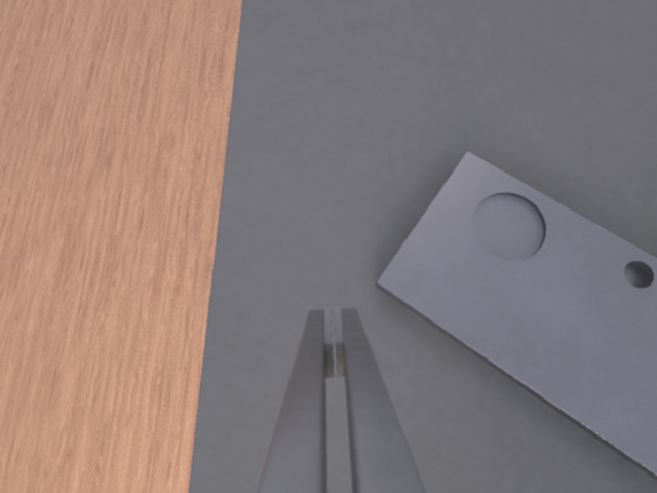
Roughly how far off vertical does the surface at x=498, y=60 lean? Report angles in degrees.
90°
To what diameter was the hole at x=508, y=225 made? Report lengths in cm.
4 cm
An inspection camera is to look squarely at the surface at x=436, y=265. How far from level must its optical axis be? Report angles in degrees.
90°
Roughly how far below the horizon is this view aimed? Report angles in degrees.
75°
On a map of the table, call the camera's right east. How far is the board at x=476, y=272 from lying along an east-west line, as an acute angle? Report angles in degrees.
36°
